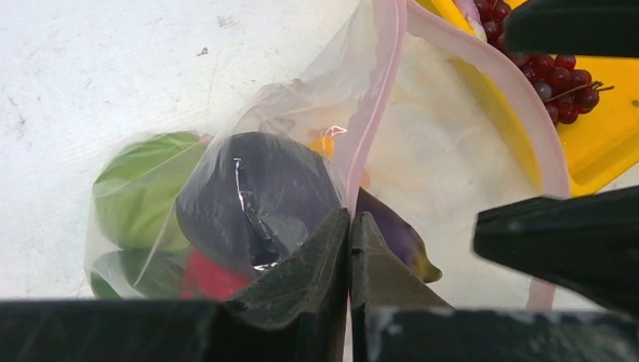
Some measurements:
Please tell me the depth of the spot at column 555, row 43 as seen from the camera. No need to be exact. ~16cm
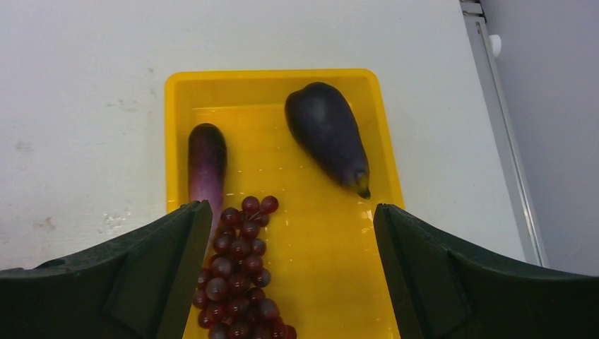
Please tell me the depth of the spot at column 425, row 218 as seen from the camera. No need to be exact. ~40cm
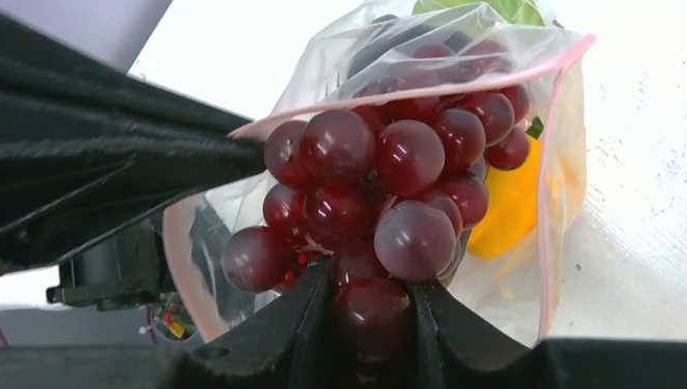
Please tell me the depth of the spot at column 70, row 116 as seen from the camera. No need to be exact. ~11cm
